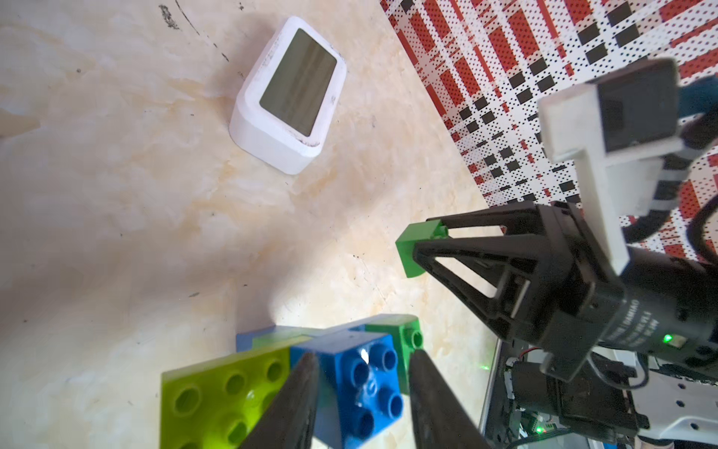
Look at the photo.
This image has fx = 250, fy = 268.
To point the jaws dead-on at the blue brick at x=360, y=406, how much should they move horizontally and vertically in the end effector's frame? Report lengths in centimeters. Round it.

Just 0 centimetres left and 1 centimetre down.

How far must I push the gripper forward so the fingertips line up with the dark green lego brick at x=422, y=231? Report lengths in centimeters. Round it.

About 11 centimetres.

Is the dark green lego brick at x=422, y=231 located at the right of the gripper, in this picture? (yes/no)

yes

